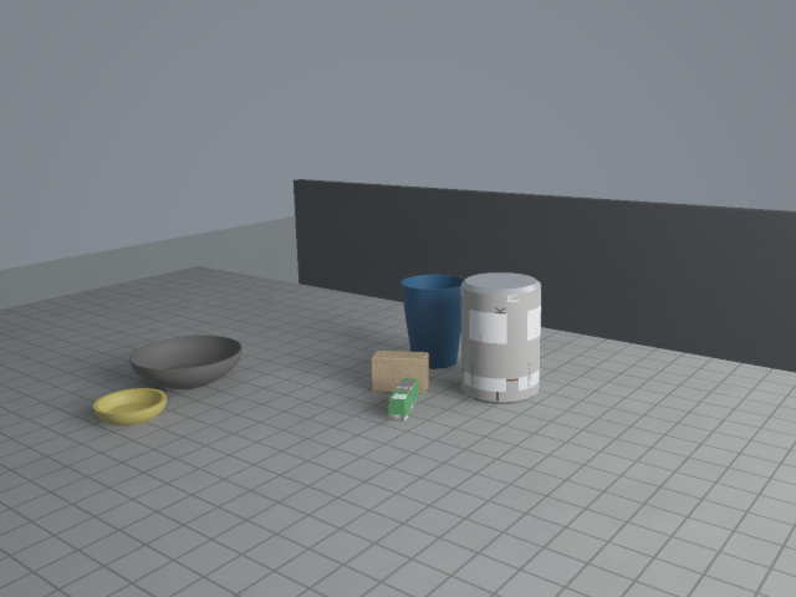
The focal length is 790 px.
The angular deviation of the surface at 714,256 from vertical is 0 degrees.
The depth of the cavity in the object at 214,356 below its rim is 1.0 inches.
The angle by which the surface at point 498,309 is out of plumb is 0 degrees.
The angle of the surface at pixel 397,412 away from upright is 0 degrees.
